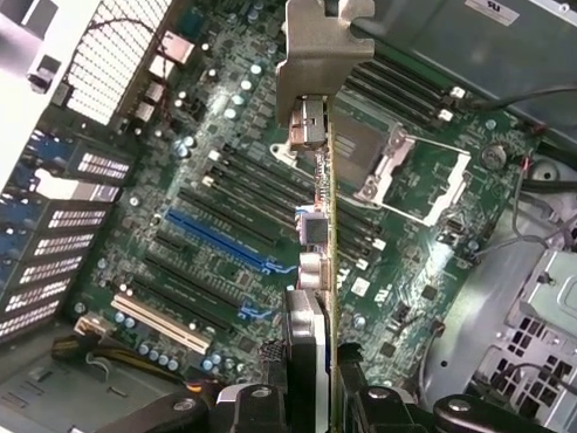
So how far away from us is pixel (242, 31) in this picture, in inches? 15 in.
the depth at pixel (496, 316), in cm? 40 cm.
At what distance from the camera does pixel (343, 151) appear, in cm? 38 cm.
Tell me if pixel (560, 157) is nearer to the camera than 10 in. No.
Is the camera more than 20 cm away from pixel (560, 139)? Yes.
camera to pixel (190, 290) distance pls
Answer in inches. 15 in.
